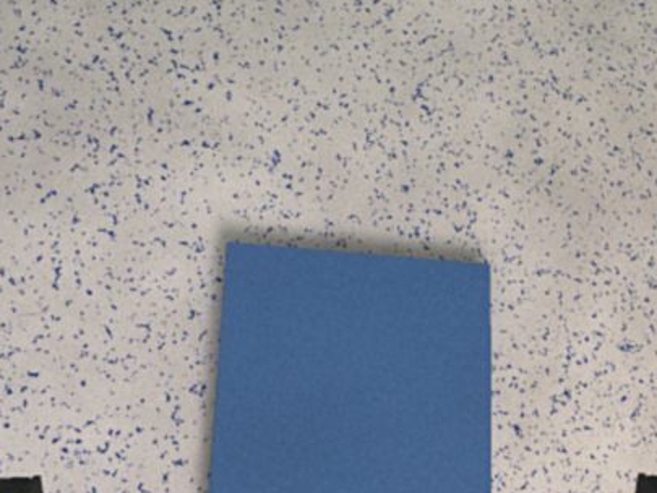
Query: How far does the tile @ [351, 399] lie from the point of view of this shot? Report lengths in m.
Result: It's about 0.190 m away.
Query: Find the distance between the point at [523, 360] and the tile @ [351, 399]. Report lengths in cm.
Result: Approximately 5.9 cm.
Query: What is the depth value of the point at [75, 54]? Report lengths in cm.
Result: Depth: 19.6 cm.
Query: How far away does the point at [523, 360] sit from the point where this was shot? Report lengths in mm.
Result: About 208 mm.
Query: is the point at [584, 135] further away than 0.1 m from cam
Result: Yes.
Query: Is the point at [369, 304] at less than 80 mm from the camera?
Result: No.
